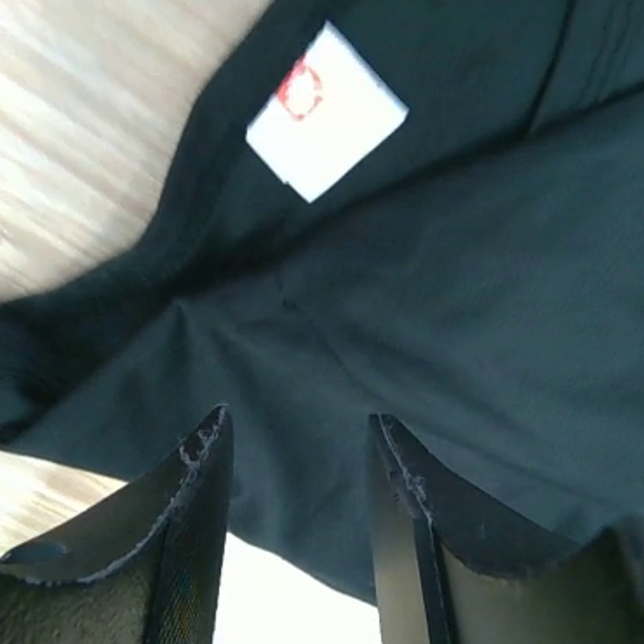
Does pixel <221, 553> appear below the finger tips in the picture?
Yes.
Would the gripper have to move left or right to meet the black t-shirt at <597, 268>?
Right.
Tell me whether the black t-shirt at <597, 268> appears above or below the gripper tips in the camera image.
Above.
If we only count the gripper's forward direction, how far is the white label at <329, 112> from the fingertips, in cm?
About 5.9 centimeters.
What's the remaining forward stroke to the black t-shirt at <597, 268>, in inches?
About 1.7 inches.
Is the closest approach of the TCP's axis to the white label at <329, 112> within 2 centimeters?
No.
